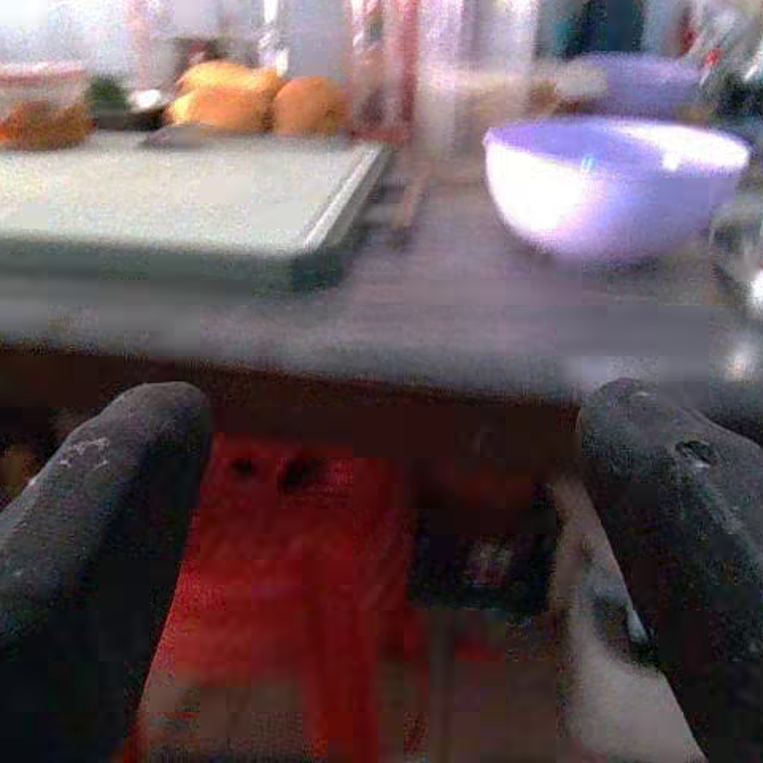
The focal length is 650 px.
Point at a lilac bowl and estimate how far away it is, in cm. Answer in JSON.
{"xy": [595, 189], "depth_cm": 31.3}
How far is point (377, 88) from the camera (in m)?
0.634
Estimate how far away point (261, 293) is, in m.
0.333
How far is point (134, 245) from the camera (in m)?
0.338
